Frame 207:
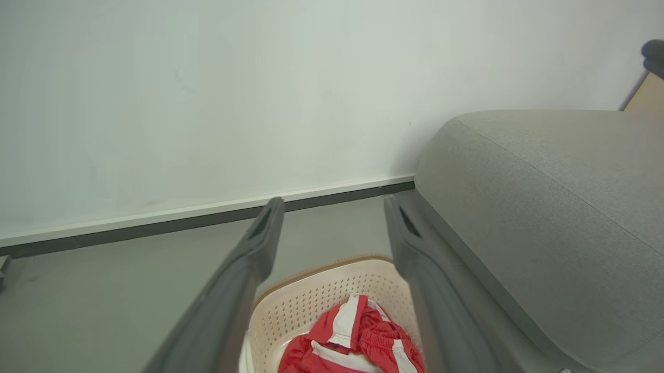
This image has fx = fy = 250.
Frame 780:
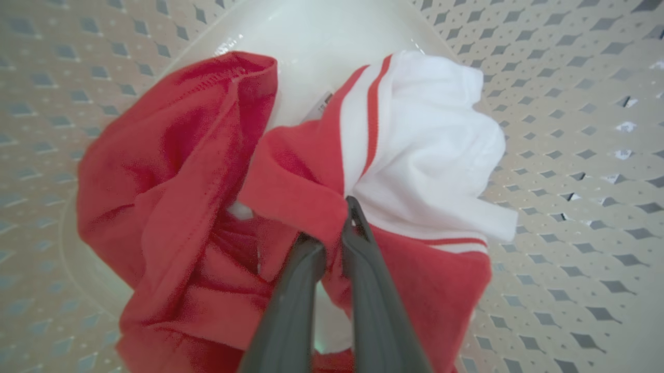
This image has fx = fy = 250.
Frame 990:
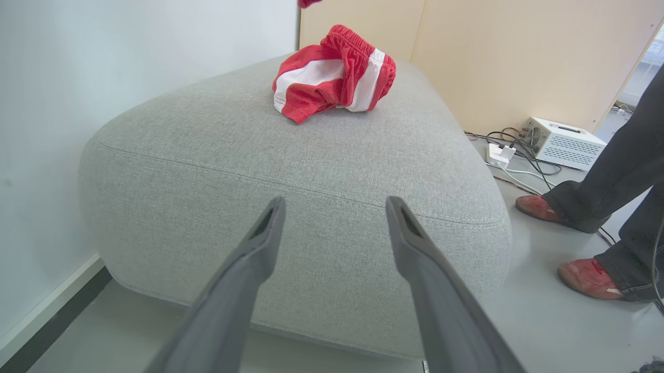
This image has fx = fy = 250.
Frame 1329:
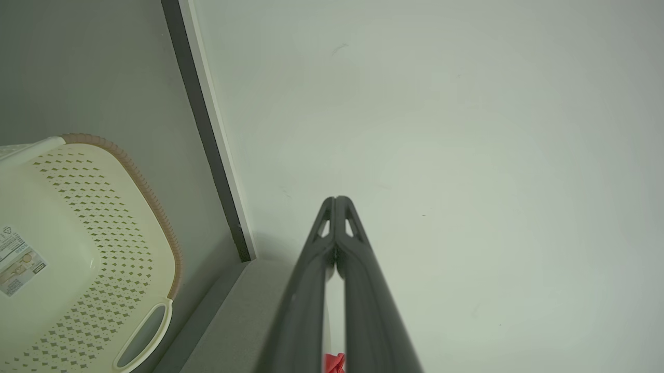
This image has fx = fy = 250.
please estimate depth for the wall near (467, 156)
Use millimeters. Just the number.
411
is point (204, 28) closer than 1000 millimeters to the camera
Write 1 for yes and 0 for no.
1
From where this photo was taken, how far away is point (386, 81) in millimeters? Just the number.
386
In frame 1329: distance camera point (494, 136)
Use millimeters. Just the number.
390
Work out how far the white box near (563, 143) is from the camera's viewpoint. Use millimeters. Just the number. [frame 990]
1250
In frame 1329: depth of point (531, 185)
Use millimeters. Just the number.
421
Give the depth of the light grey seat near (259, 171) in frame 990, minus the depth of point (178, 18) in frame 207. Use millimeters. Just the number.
-125
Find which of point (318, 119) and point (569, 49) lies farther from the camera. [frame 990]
point (569, 49)
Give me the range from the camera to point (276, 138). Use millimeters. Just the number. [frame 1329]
478
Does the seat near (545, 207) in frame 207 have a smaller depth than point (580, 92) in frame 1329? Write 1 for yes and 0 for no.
0
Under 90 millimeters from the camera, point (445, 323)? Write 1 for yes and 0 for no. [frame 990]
1
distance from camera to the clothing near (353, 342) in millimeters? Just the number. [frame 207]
425
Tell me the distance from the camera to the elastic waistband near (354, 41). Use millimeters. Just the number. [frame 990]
303
